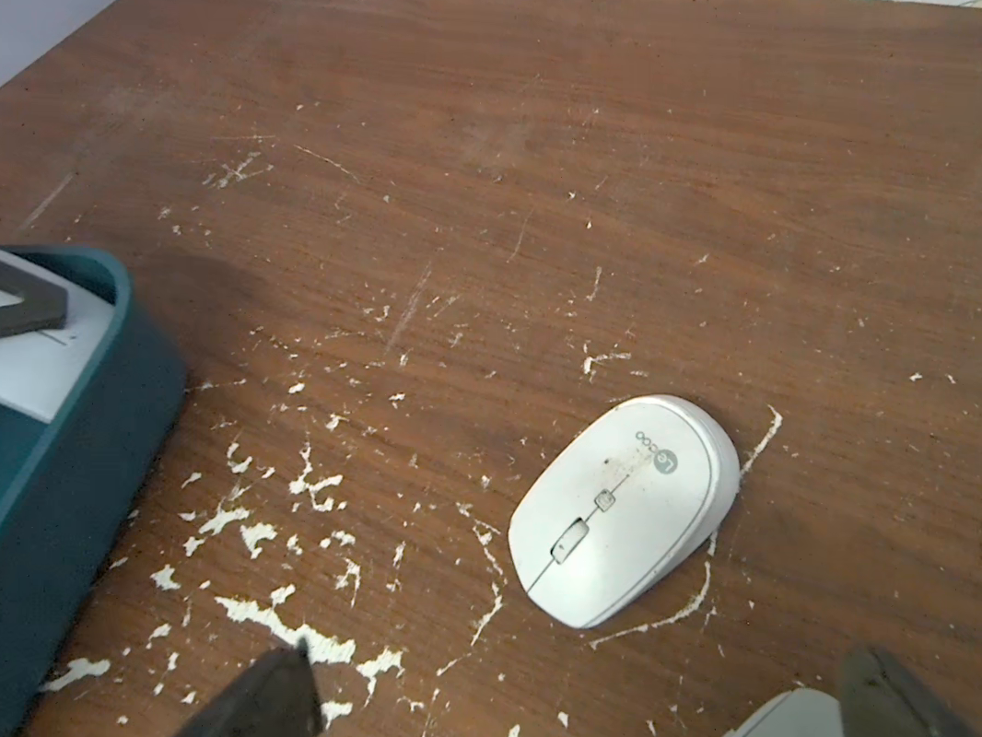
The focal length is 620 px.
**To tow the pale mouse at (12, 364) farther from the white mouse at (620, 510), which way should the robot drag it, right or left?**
left

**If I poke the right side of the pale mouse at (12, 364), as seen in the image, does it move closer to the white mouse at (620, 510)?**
no

